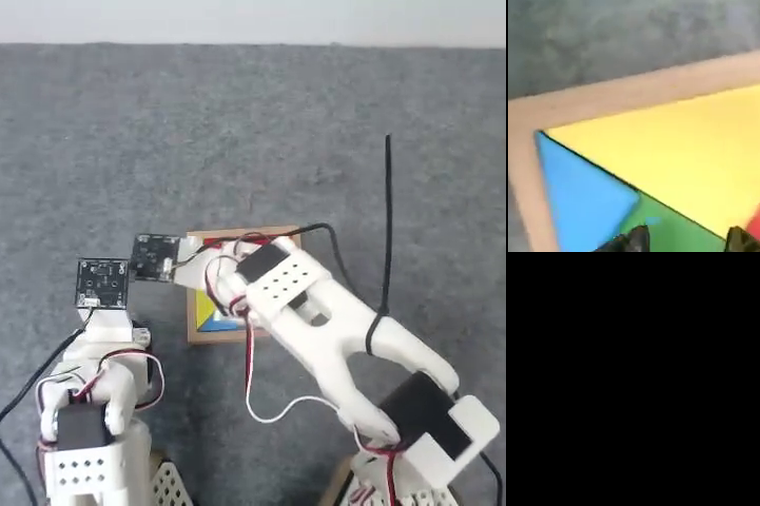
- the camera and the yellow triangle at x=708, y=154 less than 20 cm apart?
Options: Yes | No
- Yes
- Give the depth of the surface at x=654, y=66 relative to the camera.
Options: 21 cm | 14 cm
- 14 cm
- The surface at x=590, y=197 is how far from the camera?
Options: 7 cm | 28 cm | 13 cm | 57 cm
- 13 cm
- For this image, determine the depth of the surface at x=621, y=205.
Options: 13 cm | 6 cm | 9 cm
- 13 cm
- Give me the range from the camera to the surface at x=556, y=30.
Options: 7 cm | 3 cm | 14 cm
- 14 cm
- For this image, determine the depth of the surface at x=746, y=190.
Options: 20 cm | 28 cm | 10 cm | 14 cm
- 14 cm
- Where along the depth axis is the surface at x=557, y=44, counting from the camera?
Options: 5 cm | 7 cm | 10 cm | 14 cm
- 14 cm
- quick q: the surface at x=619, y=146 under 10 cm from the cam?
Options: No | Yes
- No
